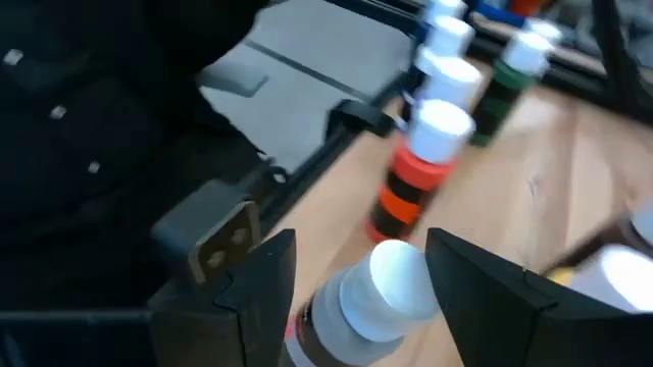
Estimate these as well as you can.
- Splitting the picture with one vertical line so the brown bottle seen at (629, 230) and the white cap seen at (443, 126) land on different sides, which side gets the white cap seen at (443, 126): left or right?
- left
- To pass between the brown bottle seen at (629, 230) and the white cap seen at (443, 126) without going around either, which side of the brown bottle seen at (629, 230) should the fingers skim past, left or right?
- left
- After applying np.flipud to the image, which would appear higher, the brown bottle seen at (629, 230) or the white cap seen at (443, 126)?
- the brown bottle
